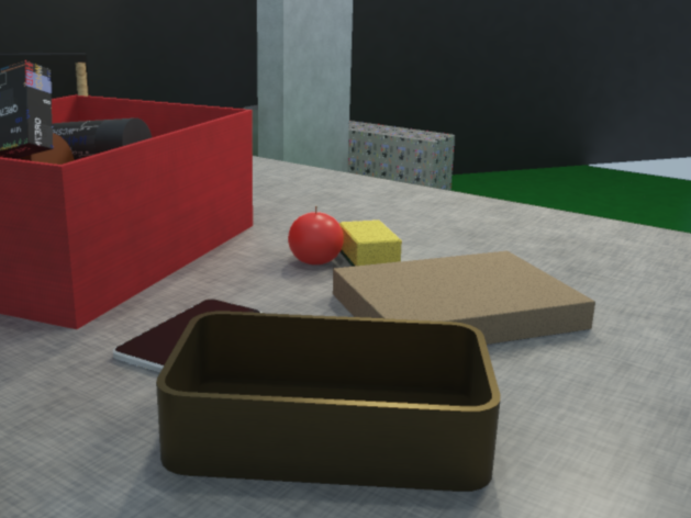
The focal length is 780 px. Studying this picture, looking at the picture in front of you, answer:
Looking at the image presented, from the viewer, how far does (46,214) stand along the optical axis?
759 millimetres

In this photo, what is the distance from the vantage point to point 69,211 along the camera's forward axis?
2.475 ft

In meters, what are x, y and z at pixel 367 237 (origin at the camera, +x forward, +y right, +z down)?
(0.978, 0.027, -0.027)

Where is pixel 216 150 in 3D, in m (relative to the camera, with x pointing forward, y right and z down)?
(1.012, -0.167, -0.141)

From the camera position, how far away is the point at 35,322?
2.642 feet

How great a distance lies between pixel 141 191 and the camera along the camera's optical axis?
0.864m

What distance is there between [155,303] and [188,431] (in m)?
0.334

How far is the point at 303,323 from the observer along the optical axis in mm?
677

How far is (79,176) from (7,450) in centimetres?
28.6

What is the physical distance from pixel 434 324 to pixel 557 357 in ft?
0.543

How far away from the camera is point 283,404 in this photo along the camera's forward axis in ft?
1.771

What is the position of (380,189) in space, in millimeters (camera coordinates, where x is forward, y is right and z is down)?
(1373, 62, -123)

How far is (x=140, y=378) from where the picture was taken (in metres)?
0.699

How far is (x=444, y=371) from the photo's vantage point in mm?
686

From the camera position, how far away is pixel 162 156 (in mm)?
893

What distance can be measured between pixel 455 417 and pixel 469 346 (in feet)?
0.455
